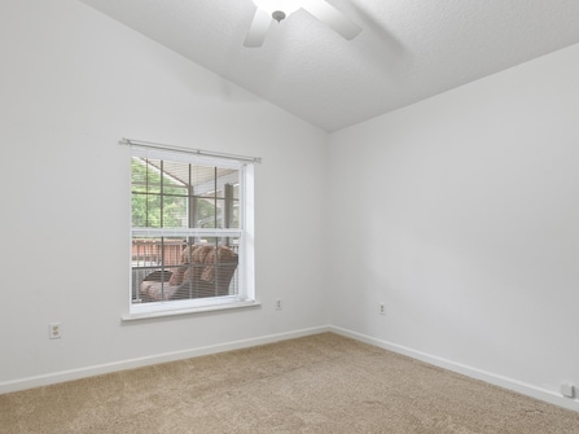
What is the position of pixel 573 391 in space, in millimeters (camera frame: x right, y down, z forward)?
(1763, 1085, 2191)

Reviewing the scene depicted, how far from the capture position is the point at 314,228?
13.9ft

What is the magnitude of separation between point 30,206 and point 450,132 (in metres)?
3.20

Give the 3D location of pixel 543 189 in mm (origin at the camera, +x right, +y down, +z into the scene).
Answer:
(1674, -179, 2406)

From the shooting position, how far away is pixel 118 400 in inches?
102

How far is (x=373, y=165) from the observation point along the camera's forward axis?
3.78 meters

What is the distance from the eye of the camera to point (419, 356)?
320 cm

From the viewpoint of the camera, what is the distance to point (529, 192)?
2.48 meters

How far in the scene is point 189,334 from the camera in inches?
137

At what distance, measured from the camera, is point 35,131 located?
2.98 metres

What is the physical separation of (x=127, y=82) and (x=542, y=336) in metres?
3.64

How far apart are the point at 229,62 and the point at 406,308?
8.78ft

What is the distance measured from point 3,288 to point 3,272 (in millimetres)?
107

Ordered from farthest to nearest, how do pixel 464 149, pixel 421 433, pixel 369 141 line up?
1. pixel 369 141
2. pixel 464 149
3. pixel 421 433

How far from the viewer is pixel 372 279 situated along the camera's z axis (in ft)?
12.3

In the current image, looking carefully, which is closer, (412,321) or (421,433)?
(421,433)

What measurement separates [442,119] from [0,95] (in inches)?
128

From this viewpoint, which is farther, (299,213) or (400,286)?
(299,213)

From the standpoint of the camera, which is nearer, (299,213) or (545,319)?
(545,319)

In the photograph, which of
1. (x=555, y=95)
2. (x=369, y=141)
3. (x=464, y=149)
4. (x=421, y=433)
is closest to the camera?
(x=421, y=433)

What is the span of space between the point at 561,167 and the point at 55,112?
139 inches

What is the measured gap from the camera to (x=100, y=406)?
98.8 inches

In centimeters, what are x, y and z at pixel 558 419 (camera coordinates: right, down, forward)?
(160, 120, 209)
